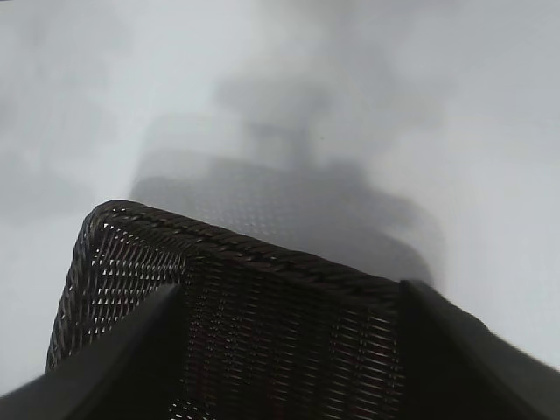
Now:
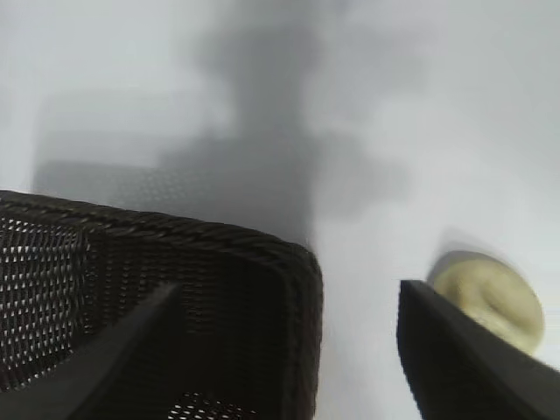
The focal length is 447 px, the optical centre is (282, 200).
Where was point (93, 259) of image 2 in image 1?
[186, 284]
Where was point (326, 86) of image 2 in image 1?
[474, 146]
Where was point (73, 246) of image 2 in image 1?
[170, 267]
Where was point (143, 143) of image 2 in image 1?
[257, 174]
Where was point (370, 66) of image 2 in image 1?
[528, 134]
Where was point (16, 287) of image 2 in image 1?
[113, 302]
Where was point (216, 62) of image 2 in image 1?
[351, 105]
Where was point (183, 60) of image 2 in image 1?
[314, 99]
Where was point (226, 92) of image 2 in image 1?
[357, 136]
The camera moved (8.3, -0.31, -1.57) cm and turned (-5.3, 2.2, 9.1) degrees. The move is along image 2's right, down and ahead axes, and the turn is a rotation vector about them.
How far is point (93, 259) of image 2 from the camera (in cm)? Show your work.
Match in image 1: (186, 284)
Lens distortion: small
With the camera's turn undone = (186, 284) rotated by (5.3, -2.2, -9.1) degrees = (181, 258)
Shift in x = 181 − 93 = 88 px
Pixels from centre = 181 − 282 = -101 px
Depth = (focal length × move right − pixels from centre × move ahead) ÷ shift = (447 × 8.3 − (-101) × (-1.57)) ÷ 88 = (3710.1 − 158.57) ÷ 88 = 3551.53 ÷ 88 = 40.4 cm
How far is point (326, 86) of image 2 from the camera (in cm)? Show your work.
Match in image 1: (474, 146)
Lens distortion: small
With the camera's turn undone = (474, 146) rotated by (5.3, -2.2, -9.1) degrees = (443, 76)
Shift in x = 443 − 326 = 117 px
Pixels from centre = 443 − 282 = 161 px
Depth = (focal length × move right − pixels from centre × move ahead) ÷ shift = (447 × 8.3 − 161 × (-1.57)) ÷ 117 = (3710.1 − (-252.77)) ÷ 117 = 3962.87 ÷ 117 = 33.9 cm
